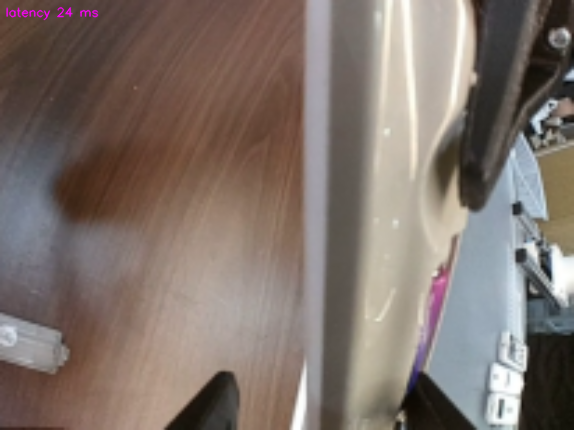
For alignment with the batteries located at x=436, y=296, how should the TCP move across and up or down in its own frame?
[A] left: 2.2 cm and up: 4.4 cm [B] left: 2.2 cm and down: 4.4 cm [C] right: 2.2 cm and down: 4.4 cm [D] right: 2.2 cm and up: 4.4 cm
D
